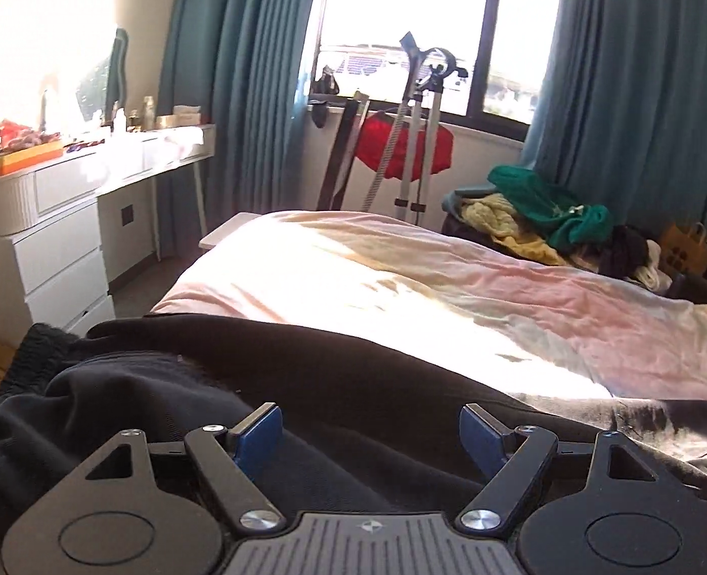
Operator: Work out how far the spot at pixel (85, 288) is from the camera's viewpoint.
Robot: 99.0 cm
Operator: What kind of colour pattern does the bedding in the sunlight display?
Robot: Blended pastel patches
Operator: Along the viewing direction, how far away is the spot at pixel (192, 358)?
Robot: 29.9 cm
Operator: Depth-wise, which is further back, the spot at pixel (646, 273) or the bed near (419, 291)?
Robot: the spot at pixel (646, 273)
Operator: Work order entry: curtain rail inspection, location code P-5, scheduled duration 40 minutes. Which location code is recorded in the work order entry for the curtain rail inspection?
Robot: P-5
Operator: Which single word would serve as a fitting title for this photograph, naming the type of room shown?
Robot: Bedroom
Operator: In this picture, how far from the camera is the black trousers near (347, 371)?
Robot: 29.7 cm
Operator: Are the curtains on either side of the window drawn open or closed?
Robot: Drawn open
